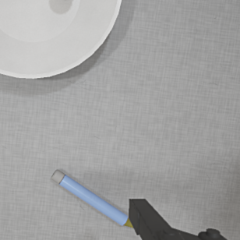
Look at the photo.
- distance from the pen at (x=91, y=198) to the plate at (x=25, y=6): 17.0 centimeters.
- distance from the point at (x=5, y=6) to the point at (x=171, y=21): 13.9 centimeters.
- distance from the point at (x=17, y=72) to the point at (x=39, y=28): 4.5 centimeters.
- distance from the point at (x=195, y=207) to the point at (x=237, y=66): 13.0 centimeters.
- closest to lens, the point at (x=195, y=207) or the plate at (x=25, y=6): The plate at (x=25, y=6).
- range offset the point at (x=143, y=78) behind the point at (x=17, y=72): 4.1 centimeters.
- the point at (x=237, y=66) camera range: 26.7 centimeters.
